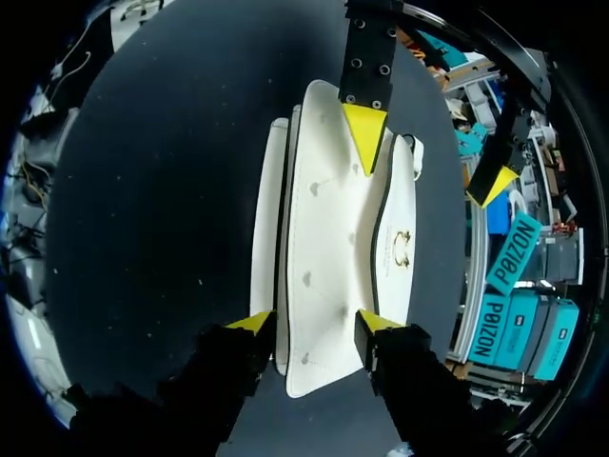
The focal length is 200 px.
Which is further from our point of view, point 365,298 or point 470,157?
point 470,157

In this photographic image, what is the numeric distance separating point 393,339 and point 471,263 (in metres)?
0.920

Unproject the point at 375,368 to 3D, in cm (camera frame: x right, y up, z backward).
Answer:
(2.4, -5.4, -6.6)

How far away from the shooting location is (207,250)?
125 mm

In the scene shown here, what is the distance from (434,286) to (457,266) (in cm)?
13.4

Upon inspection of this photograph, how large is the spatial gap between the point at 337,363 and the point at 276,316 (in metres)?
0.054

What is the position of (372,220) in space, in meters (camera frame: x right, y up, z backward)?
(0.039, 0.011, -0.134)

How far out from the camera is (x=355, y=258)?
123 mm

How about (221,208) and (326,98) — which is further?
(221,208)

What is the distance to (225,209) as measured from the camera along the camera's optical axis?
0.132 meters

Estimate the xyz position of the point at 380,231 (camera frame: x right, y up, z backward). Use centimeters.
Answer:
(4.2, 0.3, -12.7)

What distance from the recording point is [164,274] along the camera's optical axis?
10.7 cm

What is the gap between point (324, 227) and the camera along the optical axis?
0.359ft

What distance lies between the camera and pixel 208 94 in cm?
11.8

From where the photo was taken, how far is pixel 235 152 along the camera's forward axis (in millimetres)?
134

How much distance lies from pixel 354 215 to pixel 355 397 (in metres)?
0.240

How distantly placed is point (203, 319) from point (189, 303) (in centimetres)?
1.5

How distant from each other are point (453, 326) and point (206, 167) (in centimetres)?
57.0

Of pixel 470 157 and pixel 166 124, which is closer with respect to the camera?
pixel 166 124

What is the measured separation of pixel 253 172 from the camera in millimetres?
143

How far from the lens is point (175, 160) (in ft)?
0.363

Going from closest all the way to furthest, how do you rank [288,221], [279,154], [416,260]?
[288,221] → [279,154] → [416,260]

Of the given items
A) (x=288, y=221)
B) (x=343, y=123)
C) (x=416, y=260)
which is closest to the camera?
(x=288, y=221)
